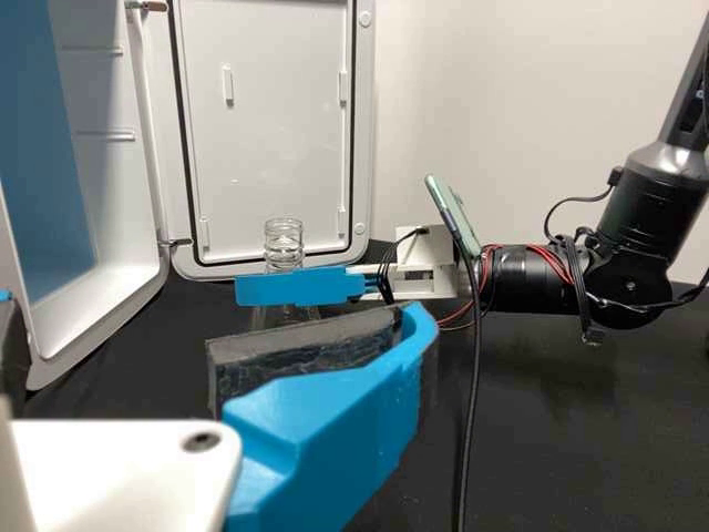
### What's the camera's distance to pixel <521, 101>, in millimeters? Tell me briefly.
From where the picture was taken, pixel <521, 101> is about 676 mm away.

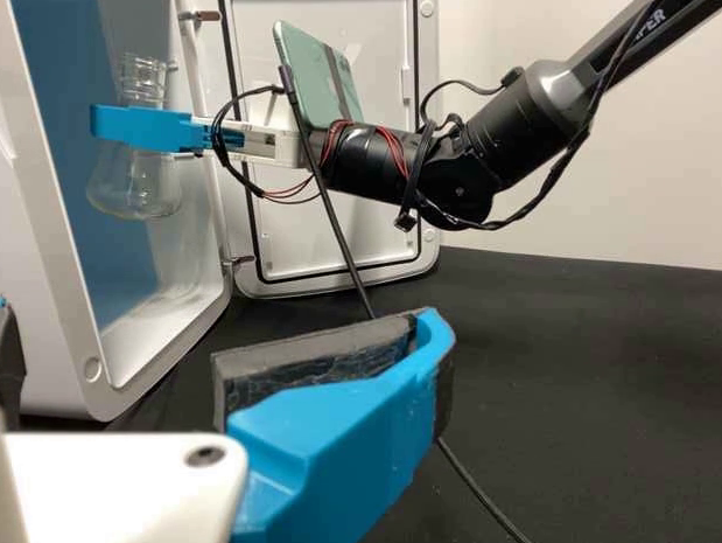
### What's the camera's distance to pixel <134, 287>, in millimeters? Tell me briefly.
From where the picture was taken, pixel <134, 287> is about 579 mm away.

